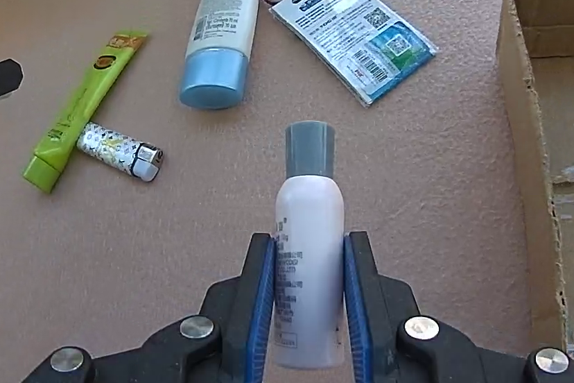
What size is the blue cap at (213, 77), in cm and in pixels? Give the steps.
True size ≈ 4.0 cm
Edge pixels: (209, 109), (217, 48)
Size in pixels = √((217 − 209)² + (109 − 48)²) = 62 px
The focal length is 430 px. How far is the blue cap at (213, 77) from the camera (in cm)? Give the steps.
Distance from the camera = focal length × true size ÷ size in pixels = 430 × 4.0 ÷ 62 = 27.7 cm
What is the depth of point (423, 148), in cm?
22.6
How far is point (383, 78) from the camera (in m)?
0.25
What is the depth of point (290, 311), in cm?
10.2
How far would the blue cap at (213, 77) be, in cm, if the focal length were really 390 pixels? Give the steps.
Distance from the camera = focal length × true size ÷ size in pixels = 390 × 4.0 ÷ 62 = 25.2 cm
